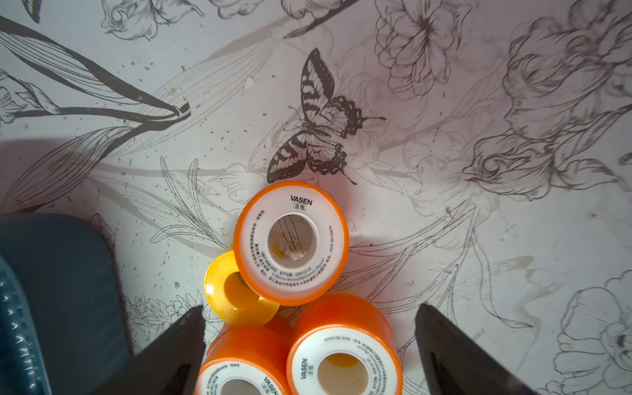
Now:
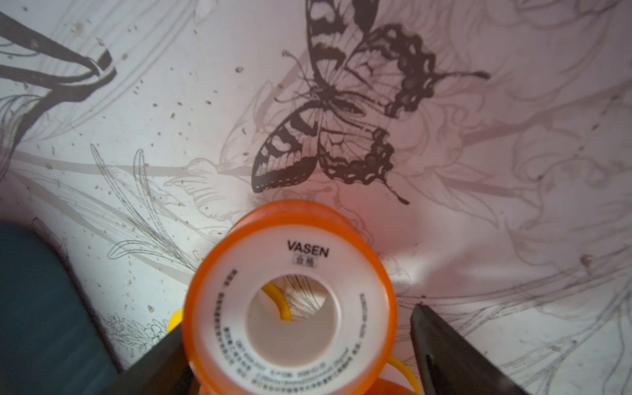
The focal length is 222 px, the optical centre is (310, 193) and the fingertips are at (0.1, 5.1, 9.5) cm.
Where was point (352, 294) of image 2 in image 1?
[325, 226]
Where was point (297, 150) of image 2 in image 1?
[294, 156]
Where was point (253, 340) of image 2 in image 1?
[271, 252]
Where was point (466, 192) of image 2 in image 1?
[385, 176]
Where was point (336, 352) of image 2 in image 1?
[317, 260]
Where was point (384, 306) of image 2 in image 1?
[343, 232]
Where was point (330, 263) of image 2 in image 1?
[313, 208]
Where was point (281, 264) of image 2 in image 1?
[287, 208]
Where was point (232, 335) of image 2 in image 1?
[259, 249]
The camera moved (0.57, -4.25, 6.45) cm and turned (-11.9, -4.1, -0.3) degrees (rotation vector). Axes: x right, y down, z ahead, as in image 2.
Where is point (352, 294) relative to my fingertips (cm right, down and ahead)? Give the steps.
In image 1: (325, 226)
Lens distortion: small
Without the rotation = (325, 226) rotated by (11.9, 4.1, 0.3) degrees = (341, 180)
Shift in y = 180 − 294 = -114 px
Pixels from centre = 180 − 193 = -13 px
Depth = (focal length × move down − pixels from centre × move ahead) / shift = (222 × (-4.25) − (-13) × 6.45) / (-114) = (-943.5 − (-83.85)) / (-114) = -859.65 / (-114) = 7.5 cm
Right of the camera ≈ 1.4 cm
Down from the camera ≈ 3.2 cm
From the fingertips = (right, down, depth) − fingertips = (1.4, 3.2, 7.5) − (0.1, 5.1, 9.5) = (1.3, -1.9, -2.0) cm
Between the fingers? no
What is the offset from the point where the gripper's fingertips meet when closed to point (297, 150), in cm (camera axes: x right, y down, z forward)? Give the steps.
In image 1: (294, 156)
Lens distortion: small
Without the rotation = (294, 156) rotated by (11.9, 4.1, 0.3) degrees = (310, 106)
Shift in y = 106 − 150 = -44 px
Pixels from centre = 106 − 193 = -87 px
Depth = (focal length × move down − pixels from centre × move ahead) / shift = (222 × (-4.25) − (-87) × 6.45) / (-44) = (-943.5 − (-561.15)) / (-44) = -382.35 / (-44) = 8.7 cm
Right of the camera = (x − centre x) × depth / focal length = (297 − 310) × 8.7 / 222 = -0.5 cm
Down from the camera = (y − centre y) × depth / focal length = (150 − 193) × 8.7 / 222 = -1.7 cm
From the fingertips = (right, down, depth) − fingertips = (-0.5, -1.7, 8.7) − (0.1, 5.1, 9.5) = (-0.6, -6.8, -0.8) cm
Between the fingers? no
